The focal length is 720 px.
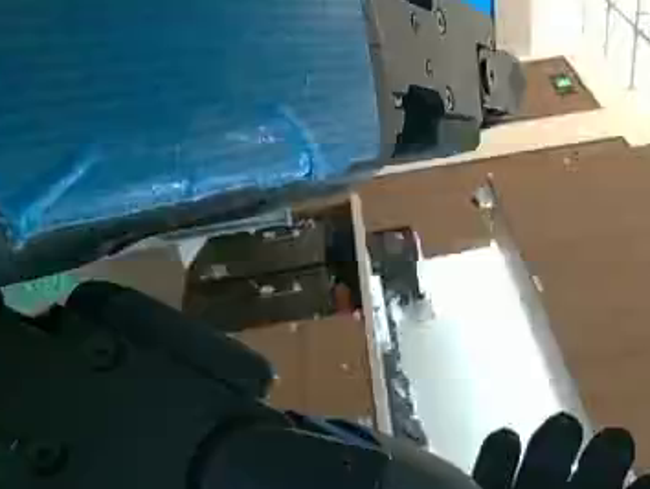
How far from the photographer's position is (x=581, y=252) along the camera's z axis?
309.7 centimetres

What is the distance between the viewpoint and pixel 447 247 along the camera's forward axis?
3.519 m

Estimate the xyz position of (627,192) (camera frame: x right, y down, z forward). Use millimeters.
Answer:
(1462, -257, 3401)

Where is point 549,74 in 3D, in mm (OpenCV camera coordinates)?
(1504, -1129, 4812)

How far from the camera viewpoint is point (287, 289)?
312.8 cm

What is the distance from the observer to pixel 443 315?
125.30 inches

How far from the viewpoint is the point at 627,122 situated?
4231 mm

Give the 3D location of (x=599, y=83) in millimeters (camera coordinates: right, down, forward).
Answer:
(1795, -1049, 4673)

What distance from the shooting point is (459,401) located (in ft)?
9.033

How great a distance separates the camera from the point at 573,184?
353.8cm

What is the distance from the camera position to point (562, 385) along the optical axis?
8.612 feet

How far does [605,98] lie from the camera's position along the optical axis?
4507mm
